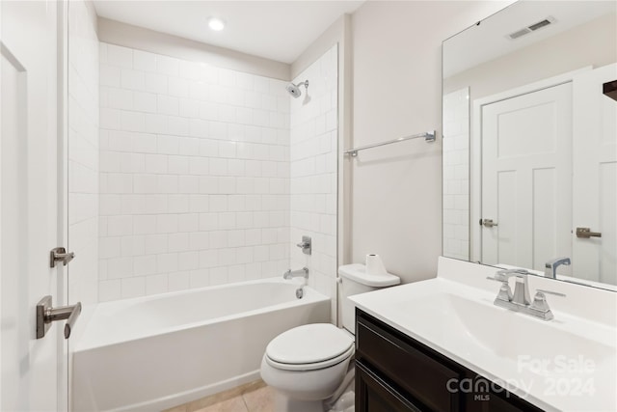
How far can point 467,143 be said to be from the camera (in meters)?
1.33

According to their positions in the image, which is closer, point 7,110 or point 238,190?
point 7,110

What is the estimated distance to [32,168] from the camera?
2.04 ft

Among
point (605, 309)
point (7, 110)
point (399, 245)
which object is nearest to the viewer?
point (7, 110)

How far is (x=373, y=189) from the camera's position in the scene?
1.89 metres

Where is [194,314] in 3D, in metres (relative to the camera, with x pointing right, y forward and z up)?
(-0.94, 2.40, -0.89)

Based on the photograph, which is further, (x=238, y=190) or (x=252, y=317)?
(x=238, y=190)

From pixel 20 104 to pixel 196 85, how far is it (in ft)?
6.87

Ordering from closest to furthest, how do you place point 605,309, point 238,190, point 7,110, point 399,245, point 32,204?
point 7,110, point 32,204, point 605,309, point 399,245, point 238,190

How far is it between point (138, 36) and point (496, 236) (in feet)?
9.05

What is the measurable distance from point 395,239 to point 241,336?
1.20m

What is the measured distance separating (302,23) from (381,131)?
110cm

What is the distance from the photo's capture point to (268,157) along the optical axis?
2.76m

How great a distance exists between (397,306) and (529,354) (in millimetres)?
409

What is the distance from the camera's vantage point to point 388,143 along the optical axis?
1.69 meters

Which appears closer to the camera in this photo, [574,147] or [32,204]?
[32,204]

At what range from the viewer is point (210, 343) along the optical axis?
6.08ft

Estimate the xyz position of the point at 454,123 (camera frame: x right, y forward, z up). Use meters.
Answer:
(0.69, 1.37, 0.39)

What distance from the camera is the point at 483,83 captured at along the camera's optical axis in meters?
1.27

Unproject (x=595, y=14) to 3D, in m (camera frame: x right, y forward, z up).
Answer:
(0.95, 0.96, 0.63)

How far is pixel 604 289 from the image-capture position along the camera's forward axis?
918 mm

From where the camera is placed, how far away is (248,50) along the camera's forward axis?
258 centimetres

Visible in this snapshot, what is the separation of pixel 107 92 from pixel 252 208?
4.63 ft
